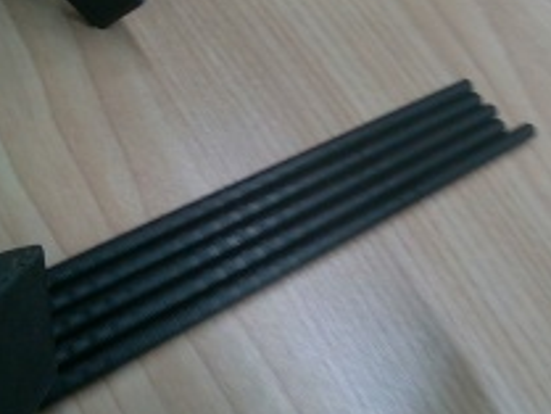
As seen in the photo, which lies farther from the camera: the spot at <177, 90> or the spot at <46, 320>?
the spot at <177, 90>
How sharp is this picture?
Rather soft and blurry
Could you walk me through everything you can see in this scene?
Several thin black rods lie side by side on a surface with a light wood grain, running diagonally across the view. Their ends on the right are uneven, with one sticking out past the rest. Dark pieces that are probably parts of the gripper show at the left and top edges.
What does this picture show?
It shows a row of slim black rods lying next to each other on a light wood-grain surface, with dark gripper-like parts at the edges.
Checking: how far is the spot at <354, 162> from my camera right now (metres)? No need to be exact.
about 0.14 m
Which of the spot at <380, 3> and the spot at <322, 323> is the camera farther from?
the spot at <380, 3>
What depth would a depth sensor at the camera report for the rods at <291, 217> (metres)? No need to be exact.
about 0.13 m
